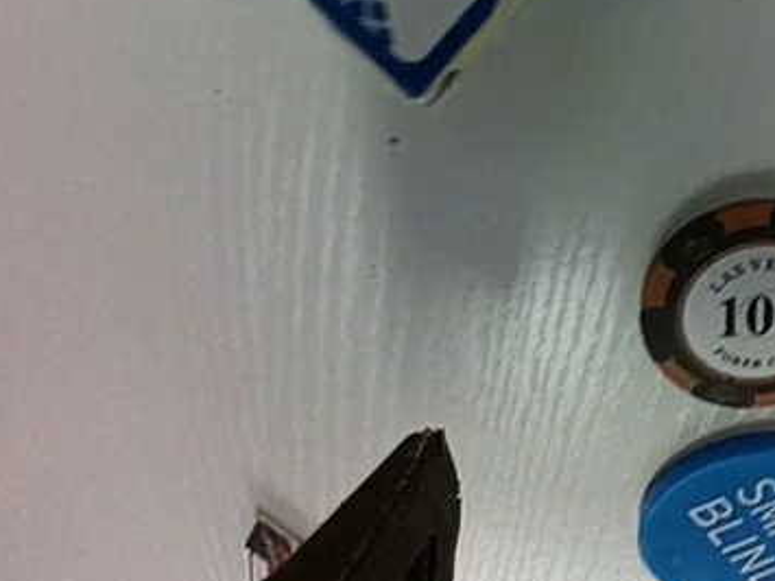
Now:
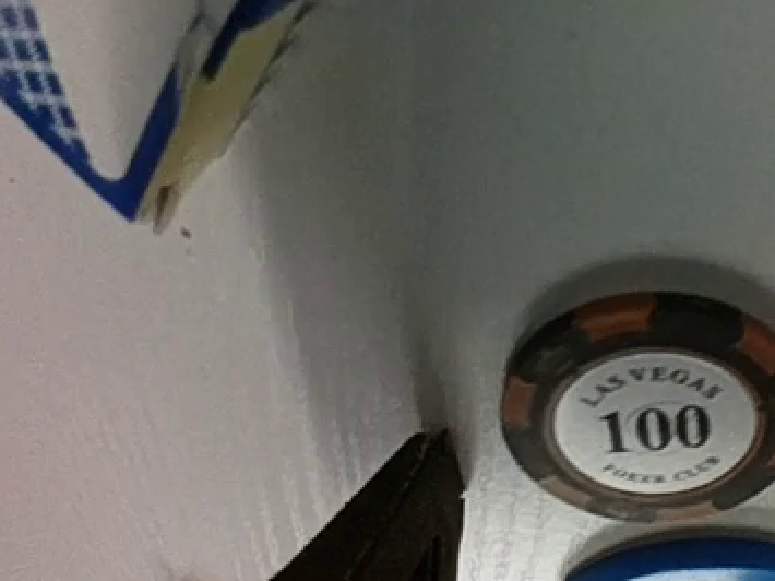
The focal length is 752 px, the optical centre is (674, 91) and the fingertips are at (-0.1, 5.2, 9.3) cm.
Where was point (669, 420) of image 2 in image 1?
[772, 306]
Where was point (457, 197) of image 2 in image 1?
[640, 115]
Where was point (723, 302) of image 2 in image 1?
out of view
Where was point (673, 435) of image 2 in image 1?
[773, 321]
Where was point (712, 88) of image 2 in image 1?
out of view
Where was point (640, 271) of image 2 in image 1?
[767, 182]
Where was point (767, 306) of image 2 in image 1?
out of view
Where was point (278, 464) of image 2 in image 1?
[421, 358]
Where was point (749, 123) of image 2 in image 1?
out of view
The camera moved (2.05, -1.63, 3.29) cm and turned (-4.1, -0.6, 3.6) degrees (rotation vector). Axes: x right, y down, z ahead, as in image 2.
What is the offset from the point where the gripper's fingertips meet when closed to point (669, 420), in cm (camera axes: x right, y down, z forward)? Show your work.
In image 1: (772, 306)
Lens distortion: significant, but it mostly cancels in the depth
Without the rotation = (772, 306) rotated by (4.1, 0.6, -3.6) degrees = (790, 243)
Parallax in y = 243 - 420 = -177 px
Pixels from centre = 243 - 91 = 152 px
Depth = (focal length * move down - pixels from centre * move ahead) / parallax = (752 * (-1.63) - 152 * 3.29) / (-177) = (-1225.76 - 500.08) / (-177) = -1725.84 / (-177) = 9.8 cm
Right of the camera: about -0.1 cm
Down from the camera: about 4.6 cm
From the fingertips = (right, down, depth) - fingertips = (-0.1, 4.6, 9.8) - (-0.1, 5.2, 9.3) = (0.0, -0.6, 0.5) cm
Would the fingertips close on that exact spot? maybe
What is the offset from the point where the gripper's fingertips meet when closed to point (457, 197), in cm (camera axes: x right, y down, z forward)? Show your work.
In image 1: (640, 115)
Lens distortion: small
Without the rotation = (640, 115) rotated by (4.1, 0.6, -3.6) degrees = (648, 63)
Parallax in x = 648 - 457 = 191 px
Pixels from centre = 648 - 674 = -26 px
Depth = (focal length * move right - pixels from centre * move ahead) / parallax = (752 * 2.05 - (-26) * 3.29) / 191 = (1541.6 - (-85.54)) / 191 = 1627.14 / 191 = 8.5 cm
Right of the camera = (x - centre x) * depth / focal length = (457 - 674) * 8.5 / 752 = -2.5 cm
Down from the camera = (y - centre y) * depth / focal length = (197 - 91) * 8.5 / 752 = 1.2 cm
From the fingertips = (right, down, depth) - fingertips = (-2.5, 1.2, 8.5) - (-0.1, 5.2, 9.3) = (-2.4, -4.0, -0.8) cm
Would the fingertips close on that exact spot? no
